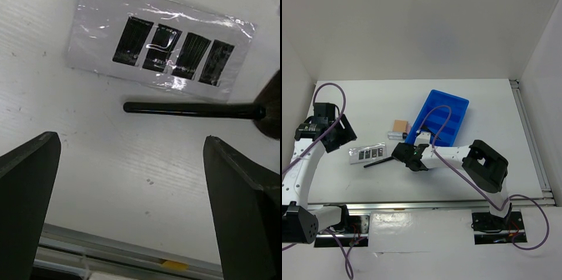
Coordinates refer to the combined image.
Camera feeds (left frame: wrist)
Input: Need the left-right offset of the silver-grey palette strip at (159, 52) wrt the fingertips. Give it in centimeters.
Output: 2.1 centimeters to the right
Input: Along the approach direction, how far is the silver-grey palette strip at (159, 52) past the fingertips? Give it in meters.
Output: 0.152 meters
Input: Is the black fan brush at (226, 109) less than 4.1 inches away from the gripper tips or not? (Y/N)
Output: N
